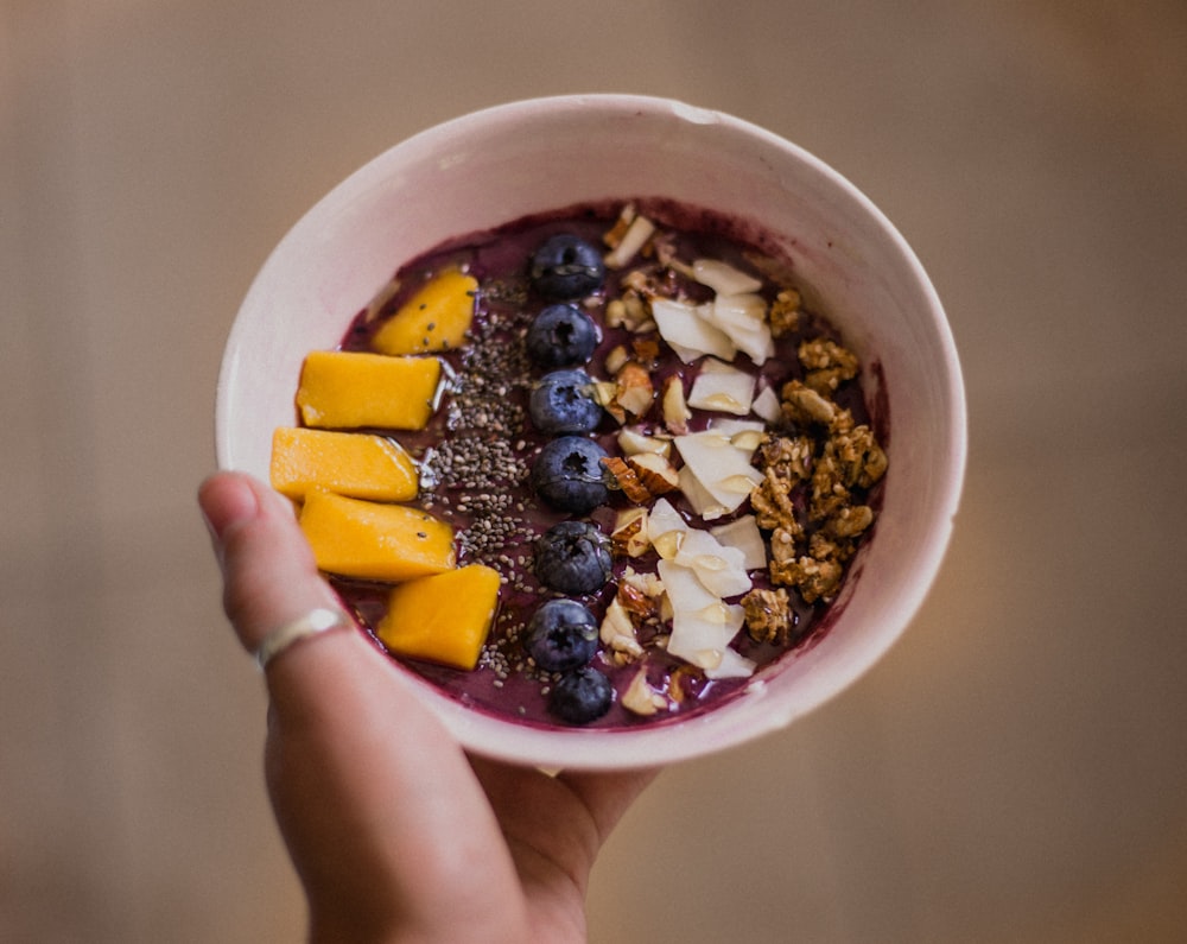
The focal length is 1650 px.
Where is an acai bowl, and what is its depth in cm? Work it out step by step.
Position in the image: (756, 255)
Opposite edges: (353, 178), (905, 623)
Apparent size = sqrt((905 - 353)^2 + (623 - 178)^2) = 709 px
Physical size ≈ 15.2 cm
Distance = focal length * physical size / apparent size = 1650 * 15.2 / 709 = 35.4 cm
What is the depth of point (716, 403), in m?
0.357
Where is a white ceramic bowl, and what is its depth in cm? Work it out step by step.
Position in the image: (638, 166)
Opposite edges: (341, 184), (946, 528)
Apparent size = sqrt((946 - 341)^2 + (528 - 184)^2) = 696 px
Physical size ≈ 14.8 cm
Distance = focal length * physical size / apparent size = 1650 * 14.8 / 696 = 35.1 cm
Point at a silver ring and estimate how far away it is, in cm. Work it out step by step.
Position in the image: (298, 633)
Opposite edges: (252, 656), (342, 612)
Apparent size = sqrt((342 - 252)^2 + (656 - 612)^2) = 100 px
Physical size ≈ 1.9 cm
Distance = focal length * physical size / apparent size = 1650 * 1.9 / 100 = 31.4 cm
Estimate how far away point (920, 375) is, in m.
0.339
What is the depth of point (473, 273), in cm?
37.4
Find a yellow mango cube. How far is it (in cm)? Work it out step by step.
Position in the image: (375, 538)
Opposite edges: (300, 521), (456, 556)
Apparent size = sqrt((456 - 300)^2 + (556 - 521)^2) = 160 px
Physical size ≈ 3.3 cm
Distance = focal length * physical size / apparent size = 1650 * 3.3 / 160 = 34.0 cm
